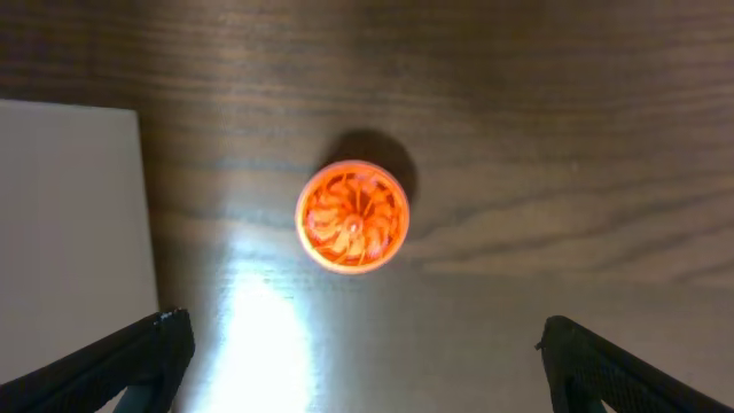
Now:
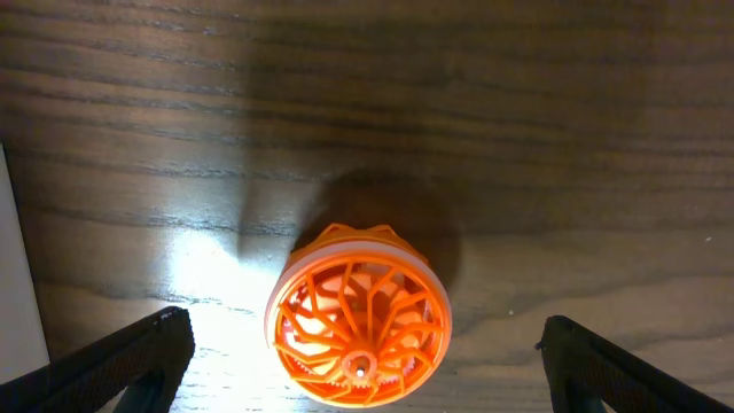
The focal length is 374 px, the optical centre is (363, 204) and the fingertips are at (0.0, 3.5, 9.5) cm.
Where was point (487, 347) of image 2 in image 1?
[439, 248]
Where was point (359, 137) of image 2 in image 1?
[350, 106]
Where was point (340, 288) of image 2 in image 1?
[340, 189]
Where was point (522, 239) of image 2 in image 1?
[456, 169]
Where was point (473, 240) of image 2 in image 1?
[425, 170]
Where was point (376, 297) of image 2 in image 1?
[361, 194]
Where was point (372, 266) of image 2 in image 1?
[358, 175]
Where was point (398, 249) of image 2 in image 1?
[374, 165]
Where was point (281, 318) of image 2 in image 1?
[306, 210]
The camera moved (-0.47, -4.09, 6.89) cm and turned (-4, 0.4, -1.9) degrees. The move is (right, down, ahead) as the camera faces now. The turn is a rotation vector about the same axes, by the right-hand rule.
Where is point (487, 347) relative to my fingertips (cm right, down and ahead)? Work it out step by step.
Match in image 1: (439, 248)
Lens distortion: small
With the camera's turn undone = (439, 248) rotated by (4, -0.4, 1.9) degrees = (435, 224)
Disparity in y = 224 − 347 = -123 px
Pixels from centre = 224 − 204 = 20 px
Depth = (focal length × move down − pixels from centre × move ahead) ÷ disparity = (374 × (-4.09) − 20 × 6.89) ÷ (-123) = (-1529.66 − 137.8) ÷ (-123) = -1667.46 ÷ (-123) = 13.6 cm
Right of the camera = (x − centre x) × depth ÷ focal length = (487 − 363) × 13.6 ÷ 374 = 4.5 cm
Down from the camera = (y − centre y) × depth ÷ focal length = (347 − 204) × 13.6 ÷ 374 = 5.2 cm
Offset = (right, down, depth) − fingertips = (4.5, 5.2, 13.6) − (0.0, 3.5, 9.5) = (4.5, 1.7, 4.1) cm
Between the fingers? no
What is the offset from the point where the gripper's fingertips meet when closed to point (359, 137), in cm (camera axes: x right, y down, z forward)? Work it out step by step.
Match in image 1: (350, 106)
Lens distortion: small
With the camera's turn undone = (350, 106) rotated by (4, -0.4, 1.9) degrees = (351, 77)
Disparity in y = 77 − 137 = -60 px
Pixels from centre = 77 − 204 = -127 px
Depth = (focal length × move down − pixels from centre × move ahead) ÷ disparity = (374 × (-4.09) − (-127) × 6.89) ÷ (-60) = (-1529.66 − (-875.03)) ÷ (-60) = -654.63 ÷ (-60) = 10.9 cm
Right of the camera = (x − centre x) × depth ÷ focal length = (359 − 363) × 10.9 ÷ 374 = -0.1 cm
Down from the camera = (y − centre y) × depth ÷ focal length = (137 − 204) × 10.9 ÷ 374 = -2.0 cm
Offset = (right, down, depth) − fingertips = (-0.1, -2.0, 10.9) − (0.0, 3.5, 9.5) = (-0.1, -5.5, 1.4) cm
Between the fingers? no
